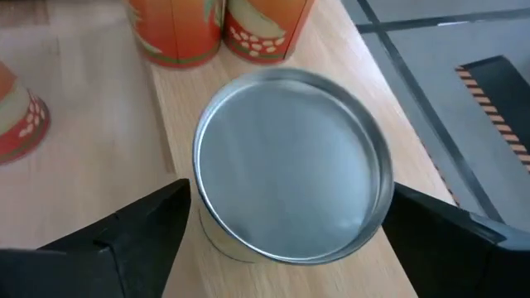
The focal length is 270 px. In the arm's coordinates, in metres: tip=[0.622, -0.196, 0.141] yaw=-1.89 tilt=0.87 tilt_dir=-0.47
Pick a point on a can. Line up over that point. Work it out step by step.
Can: at (291, 161)
Going straight down, the gripper lands at: (290, 194)
Error right in the picture ≈ -0.003 m
Error up in the picture ≈ 0.006 m
Picture right, in the arm's axes = (cos(yaw), sin(yaw)) = (cos(-1.89), sin(-1.89)) = (-0.314, -0.949)
Picture up, in the arm's axes = (-sin(yaw), cos(yaw)) = (0.949, -0.314)
Move = error right × picture right + error up × picture up = -0.003 × (-0.314, -0.949) + 0.006 × (0.949, -0.314) = (0.007, 0.001) m
Goal = tip + move = (0.622, -0.196) + (0.007, 0.001) = (0.629, -0.195) m
Distance to move = √(0.007² + 0.001²) = 0.007 m
Lined up before the move (within 0.02 m)? 0.007 < 0.02, so yes
